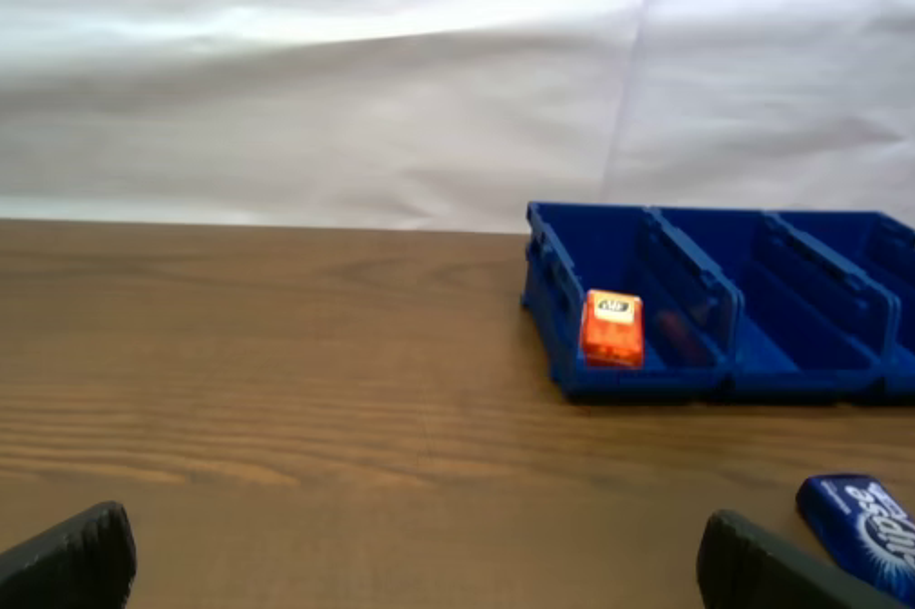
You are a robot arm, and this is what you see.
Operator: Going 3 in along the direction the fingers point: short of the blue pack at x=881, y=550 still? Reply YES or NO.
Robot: YES
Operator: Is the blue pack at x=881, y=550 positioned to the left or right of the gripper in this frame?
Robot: right
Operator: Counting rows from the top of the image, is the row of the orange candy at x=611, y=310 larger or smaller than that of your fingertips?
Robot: smaller
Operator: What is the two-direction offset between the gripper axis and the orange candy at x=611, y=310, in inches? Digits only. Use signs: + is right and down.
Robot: [+4.8, +3.7]
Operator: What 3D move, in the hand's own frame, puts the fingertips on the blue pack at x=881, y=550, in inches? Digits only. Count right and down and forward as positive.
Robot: [+8.3, +5.4, +5.4]
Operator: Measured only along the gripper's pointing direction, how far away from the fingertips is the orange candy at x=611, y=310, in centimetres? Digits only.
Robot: 29.9
